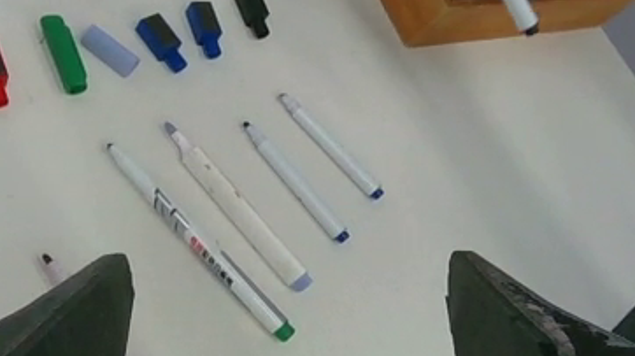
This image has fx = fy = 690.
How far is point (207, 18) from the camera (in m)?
0.394
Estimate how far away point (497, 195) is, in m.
0.468
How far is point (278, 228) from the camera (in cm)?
36.9
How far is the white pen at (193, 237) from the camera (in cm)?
33.8
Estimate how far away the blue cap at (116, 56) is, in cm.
35.1
